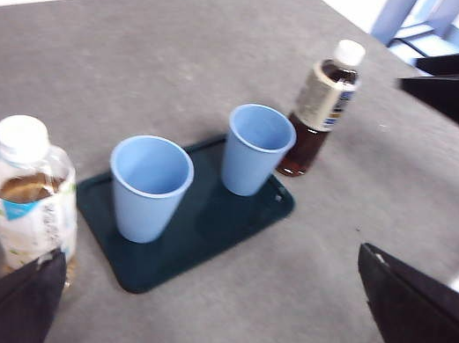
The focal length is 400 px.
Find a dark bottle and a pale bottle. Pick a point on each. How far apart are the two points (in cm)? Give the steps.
Dark bottle: pixel (322, 105), depth ≈ 52.3 cm
Pale bottle: pixel (28, 193), depth ≈ 29.1 cm
Gap in the image plane ≈ 29.3 cm
Depth gap = 52.3 - 29.1 = 23.2 cm
Total distance = √(gap in the image plane² + depth gap²) = √(29.3² + 23.2²) = 37.4 cm
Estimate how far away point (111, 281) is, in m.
0.437
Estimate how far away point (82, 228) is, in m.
0.472
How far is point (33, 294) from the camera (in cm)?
10.3
